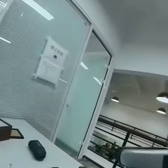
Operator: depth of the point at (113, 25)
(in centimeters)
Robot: 241.5 centimeters.
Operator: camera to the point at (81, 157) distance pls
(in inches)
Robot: 84.6 inches.
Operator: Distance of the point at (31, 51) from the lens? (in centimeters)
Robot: 111.2 centimeters.
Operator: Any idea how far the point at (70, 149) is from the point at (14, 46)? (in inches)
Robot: 77.2 inches.
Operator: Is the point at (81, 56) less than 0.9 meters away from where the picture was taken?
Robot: No.
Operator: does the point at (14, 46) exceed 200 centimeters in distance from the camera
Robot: No.
